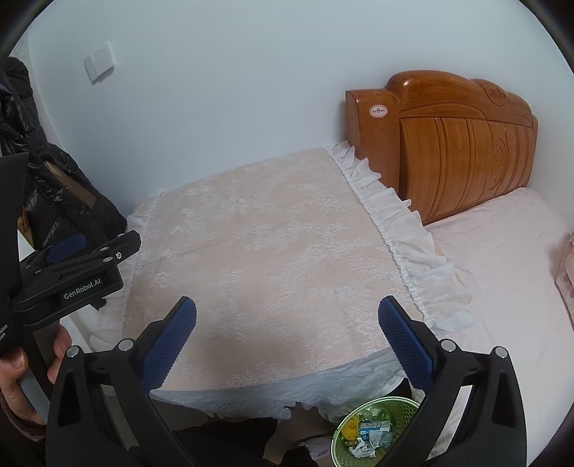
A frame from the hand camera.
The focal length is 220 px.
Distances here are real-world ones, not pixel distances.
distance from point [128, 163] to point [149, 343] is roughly 722 millimetres
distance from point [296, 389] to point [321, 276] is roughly 249 millimetres
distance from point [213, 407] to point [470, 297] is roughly 587 millimetres
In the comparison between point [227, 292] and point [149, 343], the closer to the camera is point [149, 343].
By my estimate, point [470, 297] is 271 millimetres from the camera.
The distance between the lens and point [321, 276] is 369 millimetres.
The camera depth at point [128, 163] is 554 millimetres.
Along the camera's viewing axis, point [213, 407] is 390 millimetres out.
